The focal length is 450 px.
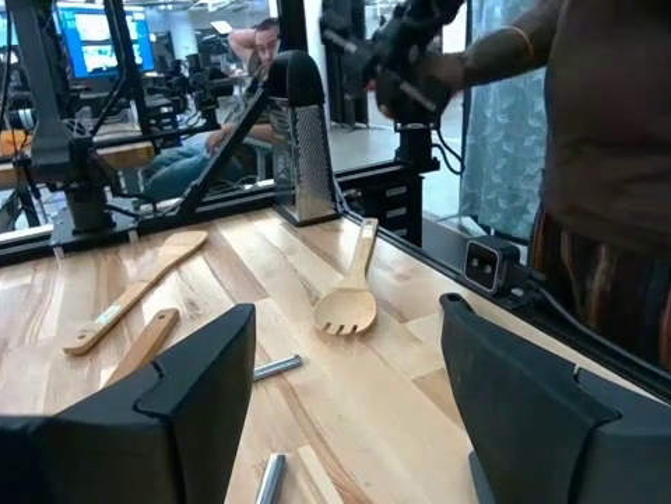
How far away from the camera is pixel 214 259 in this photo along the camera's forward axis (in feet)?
2.003

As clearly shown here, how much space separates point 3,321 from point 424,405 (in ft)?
1.546

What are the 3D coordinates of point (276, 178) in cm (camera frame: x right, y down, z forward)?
(-10.0, -12.1, 74.7)

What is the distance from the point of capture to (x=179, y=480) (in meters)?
0.059

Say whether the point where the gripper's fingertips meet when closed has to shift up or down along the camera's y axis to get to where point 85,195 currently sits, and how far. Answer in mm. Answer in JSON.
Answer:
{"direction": "up", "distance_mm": 106}

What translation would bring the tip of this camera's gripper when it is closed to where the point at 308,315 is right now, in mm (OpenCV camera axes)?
(-33, 44, 349)

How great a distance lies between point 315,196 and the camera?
70.3 cm

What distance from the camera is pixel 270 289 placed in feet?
1.707

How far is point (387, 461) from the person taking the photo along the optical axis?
0.945ft

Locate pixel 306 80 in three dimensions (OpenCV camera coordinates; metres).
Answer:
(-0.042, -0.247, 0.652)

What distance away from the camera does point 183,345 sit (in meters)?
0.082

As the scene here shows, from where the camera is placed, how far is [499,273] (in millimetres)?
481

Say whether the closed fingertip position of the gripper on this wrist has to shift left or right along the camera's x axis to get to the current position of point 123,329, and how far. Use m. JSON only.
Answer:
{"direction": "left", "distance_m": 0.225}

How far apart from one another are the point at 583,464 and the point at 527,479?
0.016 metres

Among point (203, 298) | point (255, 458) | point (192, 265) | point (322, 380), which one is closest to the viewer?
point (255, 458)

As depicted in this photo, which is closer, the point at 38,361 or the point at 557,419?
the point at 557,419

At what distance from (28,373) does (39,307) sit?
14.5cm

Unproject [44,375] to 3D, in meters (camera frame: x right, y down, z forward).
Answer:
(-0.264, 0.112, 0.392)

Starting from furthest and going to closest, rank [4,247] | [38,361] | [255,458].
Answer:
[4,247] → [38,361] → [255,458]

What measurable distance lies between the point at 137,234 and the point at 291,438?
0.515 meters

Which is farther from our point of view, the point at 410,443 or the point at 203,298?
the point at 203,298

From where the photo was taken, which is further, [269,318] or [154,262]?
[154,262]

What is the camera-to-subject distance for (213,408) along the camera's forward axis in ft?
0.235

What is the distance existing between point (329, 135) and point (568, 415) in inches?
25.95

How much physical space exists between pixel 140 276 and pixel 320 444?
0.378 meters

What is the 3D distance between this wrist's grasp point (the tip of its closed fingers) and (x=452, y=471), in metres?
0.215

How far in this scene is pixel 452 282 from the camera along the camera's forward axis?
51.2 cm
